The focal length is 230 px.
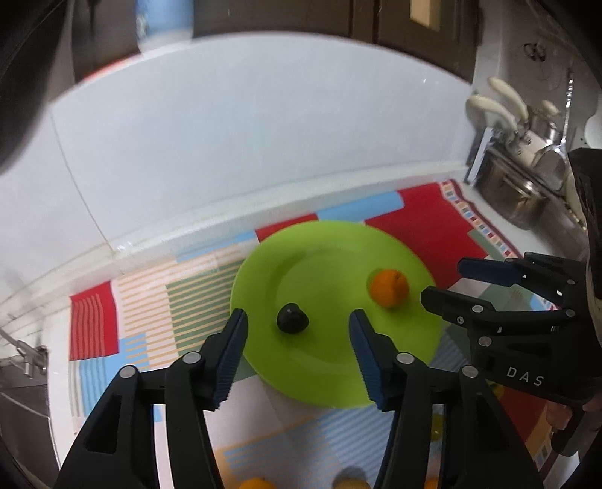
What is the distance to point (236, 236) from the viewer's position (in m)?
0.279

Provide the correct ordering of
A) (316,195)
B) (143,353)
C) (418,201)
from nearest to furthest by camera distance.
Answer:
(143,353) < (316,195) < (418,201)

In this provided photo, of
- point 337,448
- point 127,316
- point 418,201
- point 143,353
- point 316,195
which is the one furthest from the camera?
point 418,201

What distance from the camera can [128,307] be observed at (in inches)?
8.55

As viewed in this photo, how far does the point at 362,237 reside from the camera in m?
0.281

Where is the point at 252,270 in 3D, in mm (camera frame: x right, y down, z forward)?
(-48, 16, 241)

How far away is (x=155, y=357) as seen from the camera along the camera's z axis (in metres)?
0.186

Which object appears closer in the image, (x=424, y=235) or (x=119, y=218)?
(x=119, y=218)

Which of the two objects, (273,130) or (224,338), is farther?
(273,130)

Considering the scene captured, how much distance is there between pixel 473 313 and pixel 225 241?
0.855 feet

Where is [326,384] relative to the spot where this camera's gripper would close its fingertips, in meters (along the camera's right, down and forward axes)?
(0.024, 0.072, 0.039)

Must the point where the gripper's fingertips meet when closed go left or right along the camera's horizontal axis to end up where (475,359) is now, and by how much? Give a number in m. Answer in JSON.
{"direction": "right", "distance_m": 0.083}

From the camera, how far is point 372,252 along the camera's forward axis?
0.885ft

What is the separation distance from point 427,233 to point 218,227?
0.296 metres

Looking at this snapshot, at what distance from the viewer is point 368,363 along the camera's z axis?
8.3 centimetres

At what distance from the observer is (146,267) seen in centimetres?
24.4

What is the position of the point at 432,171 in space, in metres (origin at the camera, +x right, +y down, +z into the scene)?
(0.263, -0.164, 0.376)

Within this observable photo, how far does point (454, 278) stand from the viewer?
259 millimetres

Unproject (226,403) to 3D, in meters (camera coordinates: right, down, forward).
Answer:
(-0.063, 0.130, 0.165)

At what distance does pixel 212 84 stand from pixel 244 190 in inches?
5.26

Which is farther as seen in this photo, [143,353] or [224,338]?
[143,353]

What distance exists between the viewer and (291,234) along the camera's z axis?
11.00 inches

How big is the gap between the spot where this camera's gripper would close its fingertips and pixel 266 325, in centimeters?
8.7

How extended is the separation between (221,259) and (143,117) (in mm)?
182

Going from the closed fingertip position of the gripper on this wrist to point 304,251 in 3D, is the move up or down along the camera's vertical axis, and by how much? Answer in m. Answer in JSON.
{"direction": "up", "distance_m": 0.040}

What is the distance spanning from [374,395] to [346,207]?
282 mm

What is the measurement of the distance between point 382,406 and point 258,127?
9.90 inches
